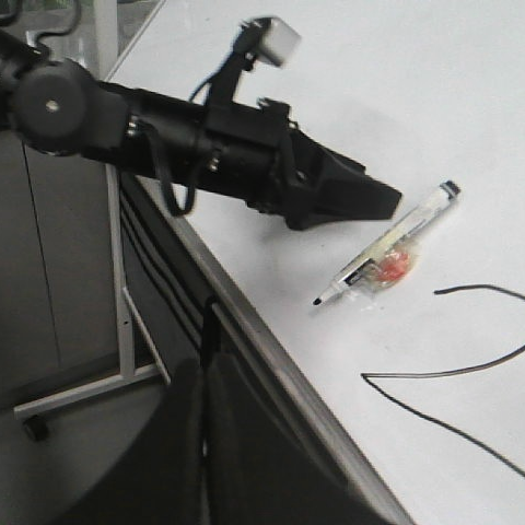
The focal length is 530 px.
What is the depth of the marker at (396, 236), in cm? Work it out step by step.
Real size ~ 13.6 cm
Edges: (317, 304), (457, 185)
Size in the image = sqrt((457 - 317)**2 + (304 - 185)**2) = 184 px
Distance from the camera = focal length * real size / size in the image = 530 * 13.6 / 184 = 39.2 cm
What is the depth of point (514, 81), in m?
0.40
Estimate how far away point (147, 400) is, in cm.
141.5
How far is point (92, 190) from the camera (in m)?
1.11
